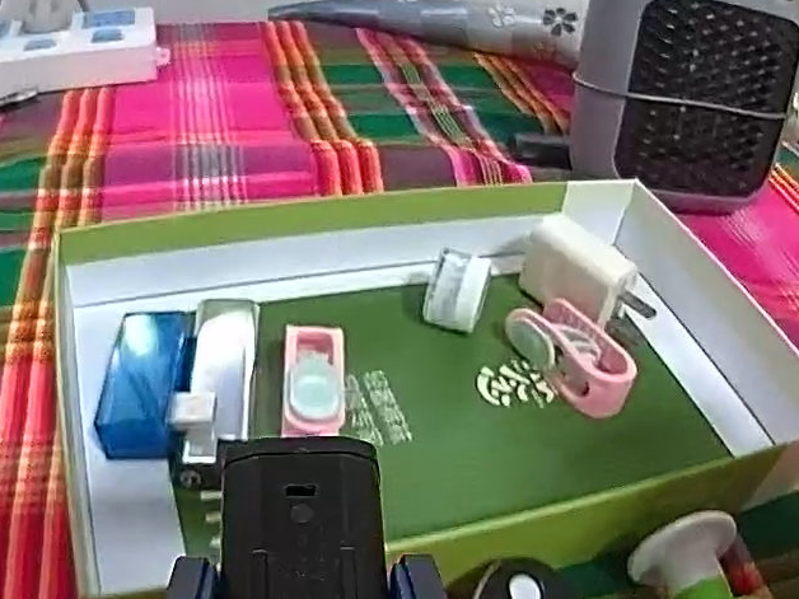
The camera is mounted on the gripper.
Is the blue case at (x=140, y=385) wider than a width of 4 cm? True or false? False.
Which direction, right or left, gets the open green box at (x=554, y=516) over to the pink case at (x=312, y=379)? Left.
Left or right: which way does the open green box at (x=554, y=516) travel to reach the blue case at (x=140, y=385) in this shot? Left.
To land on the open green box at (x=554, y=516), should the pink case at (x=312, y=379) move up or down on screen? Down.
